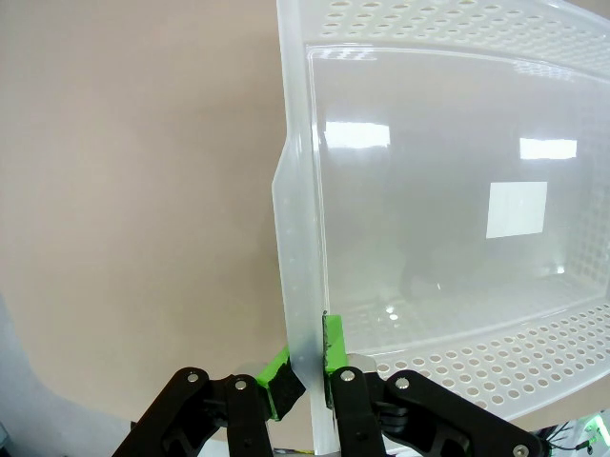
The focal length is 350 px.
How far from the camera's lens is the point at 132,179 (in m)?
0.239

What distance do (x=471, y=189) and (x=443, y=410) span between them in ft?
0.541

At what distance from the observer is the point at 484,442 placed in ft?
0.219

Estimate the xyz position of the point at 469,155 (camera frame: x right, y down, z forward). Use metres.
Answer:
(0.106, -0.050, 0.201)

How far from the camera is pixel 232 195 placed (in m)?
0.235

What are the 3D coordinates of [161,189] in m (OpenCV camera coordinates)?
(-0.106, -0.032, 0.239)

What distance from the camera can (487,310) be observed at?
9.05 inches

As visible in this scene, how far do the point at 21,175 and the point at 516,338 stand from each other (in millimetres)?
446

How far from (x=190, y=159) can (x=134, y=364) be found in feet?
0.700

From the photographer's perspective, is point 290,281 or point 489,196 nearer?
point 290,281

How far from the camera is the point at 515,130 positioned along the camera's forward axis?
19.4cm

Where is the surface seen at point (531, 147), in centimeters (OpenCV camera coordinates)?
(15.6, -5.9, 19.7)

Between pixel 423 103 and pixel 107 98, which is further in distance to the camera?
pixel 107 98

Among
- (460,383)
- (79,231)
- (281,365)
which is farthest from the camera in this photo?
(79,231)

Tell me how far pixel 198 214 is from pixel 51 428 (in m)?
2.639

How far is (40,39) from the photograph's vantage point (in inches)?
8.11

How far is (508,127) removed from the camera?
193 millimetres

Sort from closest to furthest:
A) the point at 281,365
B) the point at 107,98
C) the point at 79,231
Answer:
the point at 281,365
the point at 107,98
the point at 79,231

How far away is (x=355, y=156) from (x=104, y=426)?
220.6 cm

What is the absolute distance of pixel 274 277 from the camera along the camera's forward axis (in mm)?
250

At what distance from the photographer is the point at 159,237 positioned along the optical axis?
0.251 metres

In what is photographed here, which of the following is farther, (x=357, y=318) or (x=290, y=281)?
(x=357, y=318)

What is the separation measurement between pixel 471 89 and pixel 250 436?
0.216 meters
